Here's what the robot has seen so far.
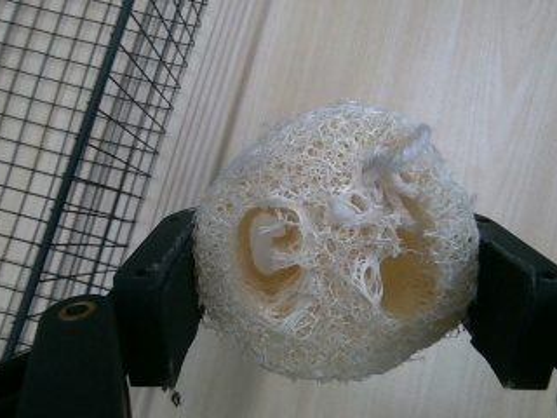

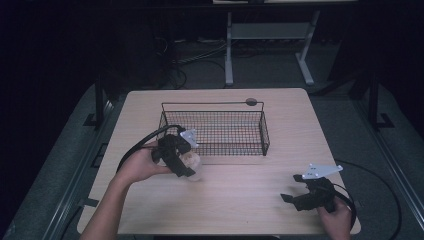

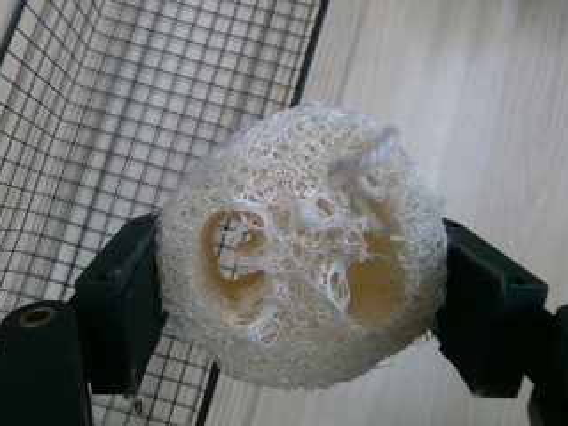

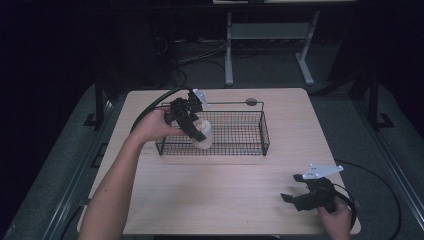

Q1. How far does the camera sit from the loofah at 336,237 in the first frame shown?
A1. 66 millimetres

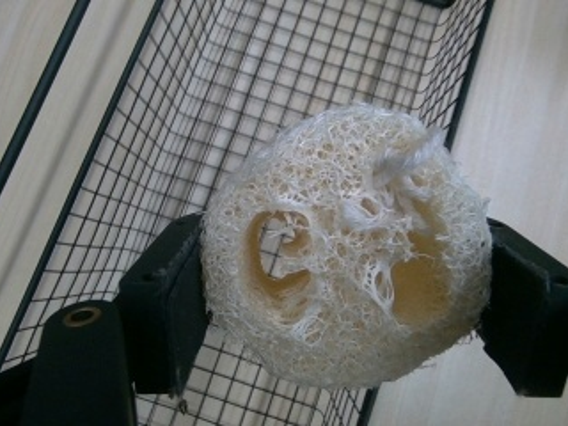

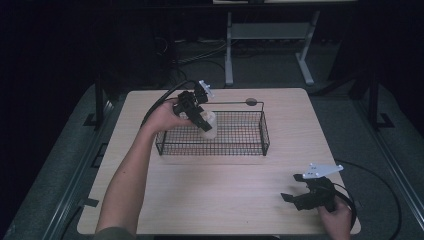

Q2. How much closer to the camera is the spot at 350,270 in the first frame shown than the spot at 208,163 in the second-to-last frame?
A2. 179 millimetres

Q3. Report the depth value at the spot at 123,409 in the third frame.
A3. 234 millimetres

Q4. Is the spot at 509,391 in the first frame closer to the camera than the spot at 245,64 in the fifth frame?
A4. yes

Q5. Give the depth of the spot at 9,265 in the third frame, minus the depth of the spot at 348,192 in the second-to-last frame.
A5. 170 millimetres

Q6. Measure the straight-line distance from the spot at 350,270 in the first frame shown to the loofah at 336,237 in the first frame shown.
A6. 6 millimetres

